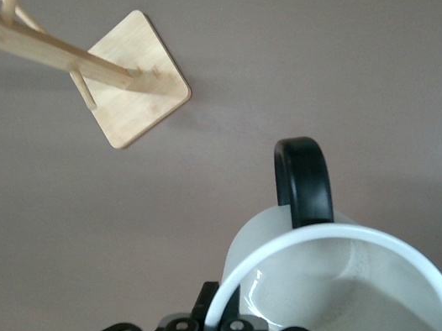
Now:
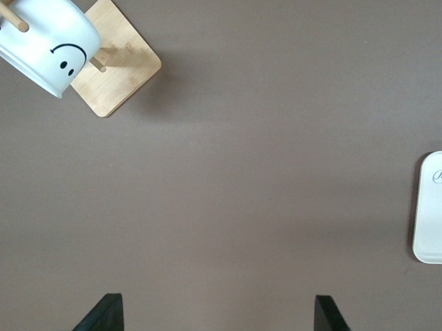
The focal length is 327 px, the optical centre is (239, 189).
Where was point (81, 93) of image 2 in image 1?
[97, 118]
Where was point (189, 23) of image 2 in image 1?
[229, 48]
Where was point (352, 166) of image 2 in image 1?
hidden
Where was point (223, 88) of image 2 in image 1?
[260, 132]
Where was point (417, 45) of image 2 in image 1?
out of view
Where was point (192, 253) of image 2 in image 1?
hidden
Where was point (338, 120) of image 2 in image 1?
[410, 195]
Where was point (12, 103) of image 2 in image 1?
[31, 120]
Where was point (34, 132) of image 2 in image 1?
[48, 153]
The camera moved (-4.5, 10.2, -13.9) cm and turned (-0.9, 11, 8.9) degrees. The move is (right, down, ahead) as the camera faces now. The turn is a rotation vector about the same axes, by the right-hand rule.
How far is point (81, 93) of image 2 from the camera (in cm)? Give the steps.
Match in image 1: (97, 118)
Lens distortion: small
Corrected for the turn = (97, 118) rotated by (0.9, -11, -8.9) degrees = (3, 135)
Disparity in x = 3 - 81 = -78 px
Pixels from centre = 3 - 239 = -236 px
Depth = (focal length * move right - pixels from centre * move ahead) / disparity = (327 * (-4.5) - (-236) * (-13.9)) / (-78) = (-1471.5 - 3280.4) / (-78) = -4751.9 / (-78) = 60.9 cm
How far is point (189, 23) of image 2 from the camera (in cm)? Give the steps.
Match in image 1: (229, 48)
Lens distortion: small
Corrected for the turn = (229, 48) rotated by (0.9, -11, -8.9) degrees = (142, 46)
Disparity in x = 142 - 189 = -47 px
Pixels from centre = 142 - 239 = -97 px
Depth = (focal length * move right - pixels from centre * move ahead) / disparity = (327 * (-4.5) - (-97) * (-13.9)) / (-47) = (-1471.5 - 1348.3) / (-47) = -2819.8 / (-47) = 60.0 cm
